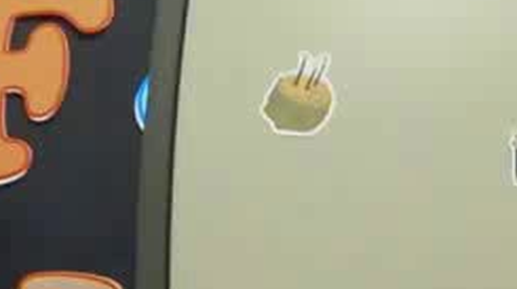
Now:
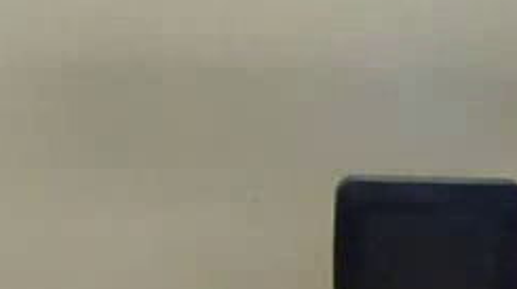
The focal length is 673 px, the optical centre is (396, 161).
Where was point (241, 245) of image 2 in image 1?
out of view
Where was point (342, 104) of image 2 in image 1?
out of view
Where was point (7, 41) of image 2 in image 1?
out of view
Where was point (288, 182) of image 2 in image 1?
out of view
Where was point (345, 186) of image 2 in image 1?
out of view
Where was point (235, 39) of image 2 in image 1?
out of view
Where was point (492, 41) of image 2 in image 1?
out of view
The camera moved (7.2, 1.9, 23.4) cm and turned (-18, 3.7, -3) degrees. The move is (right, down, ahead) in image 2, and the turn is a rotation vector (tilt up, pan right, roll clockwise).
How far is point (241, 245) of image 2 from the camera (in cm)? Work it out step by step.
In image 1: out of view, so can't triangulate
Depth by eye ≈ 13.5 cm
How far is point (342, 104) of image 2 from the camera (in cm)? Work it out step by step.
In image 1: out of view, so can't triangulate
Depth by eye ≈ 13.5 cm
